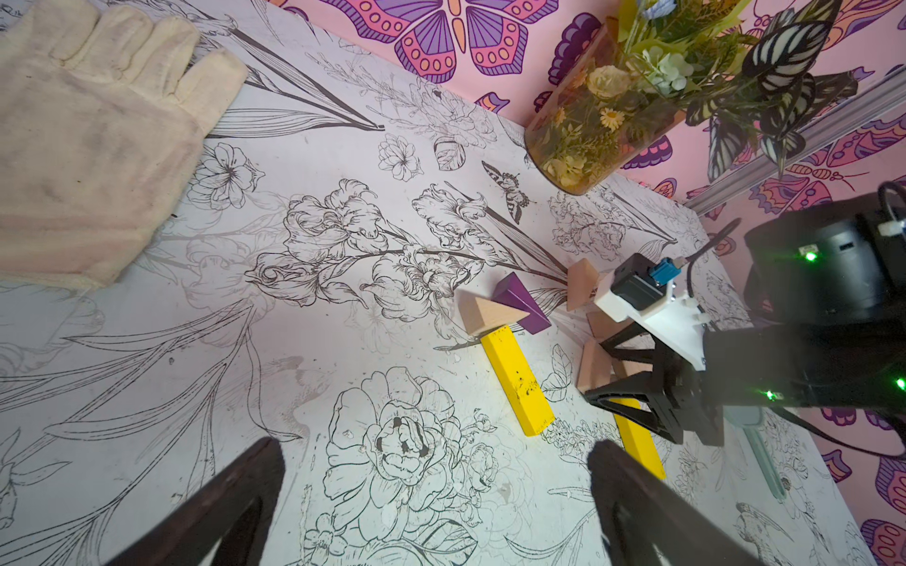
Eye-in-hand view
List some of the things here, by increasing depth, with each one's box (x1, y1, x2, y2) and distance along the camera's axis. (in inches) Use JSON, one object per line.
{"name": "yellow rectangular block", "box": [481, 326, 555, 437], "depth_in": 11.1}
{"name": "natural wooden block", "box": [459, 292, 530, 336], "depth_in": 11.3}
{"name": "purple triangular block", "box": [492, 272, 551, 334], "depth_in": 12.4}
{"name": "flower vase", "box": [525, 24, 685, 195], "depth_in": 16.6}

